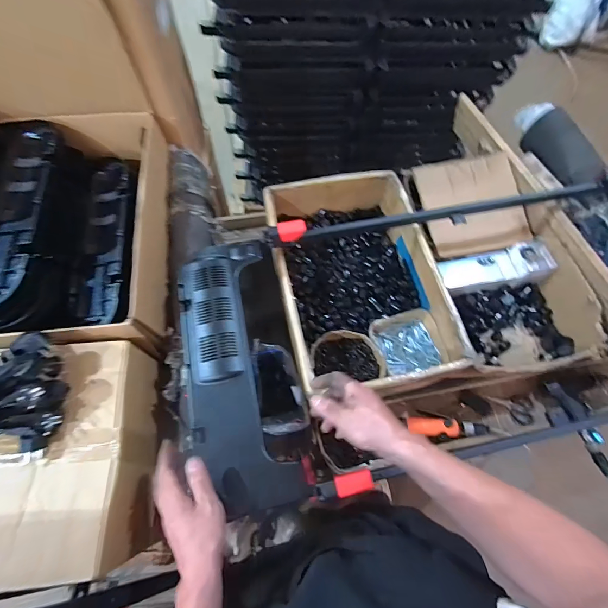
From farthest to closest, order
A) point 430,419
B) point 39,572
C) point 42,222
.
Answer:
point 430,419 > point 42,222 > point 39,572

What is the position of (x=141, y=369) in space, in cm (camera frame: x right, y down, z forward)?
(-29.5, 11.9, 60.6)

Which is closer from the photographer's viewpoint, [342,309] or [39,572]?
[39,572]

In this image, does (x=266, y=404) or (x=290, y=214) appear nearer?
(x=266, y=404)

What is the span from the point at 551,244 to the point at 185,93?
3.463 feet

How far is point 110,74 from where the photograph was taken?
0.795m

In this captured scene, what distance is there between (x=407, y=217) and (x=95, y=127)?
2.623 ft

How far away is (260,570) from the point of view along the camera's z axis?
2.091 feet

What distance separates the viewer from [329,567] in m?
0.367

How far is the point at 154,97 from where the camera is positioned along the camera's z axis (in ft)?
2.454

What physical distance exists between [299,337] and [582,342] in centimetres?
67.7

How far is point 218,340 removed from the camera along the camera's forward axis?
0.597 m

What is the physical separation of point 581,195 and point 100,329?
1.131 meters

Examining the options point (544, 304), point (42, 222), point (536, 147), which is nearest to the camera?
point (42, 222)

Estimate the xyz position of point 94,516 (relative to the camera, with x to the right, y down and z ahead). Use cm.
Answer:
(-29.8, 30.2, 47.6)

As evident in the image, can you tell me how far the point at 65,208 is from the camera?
0.720 meters

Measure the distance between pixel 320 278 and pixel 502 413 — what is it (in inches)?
22.11

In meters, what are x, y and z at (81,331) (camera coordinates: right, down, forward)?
(-0.374, 0.046, 0.560)

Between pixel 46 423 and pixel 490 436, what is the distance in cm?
86.2

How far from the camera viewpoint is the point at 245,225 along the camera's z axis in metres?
1.001

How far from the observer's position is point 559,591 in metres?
0.329

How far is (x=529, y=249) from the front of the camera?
84.5cm

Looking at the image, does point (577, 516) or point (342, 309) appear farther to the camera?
point (577, 516)
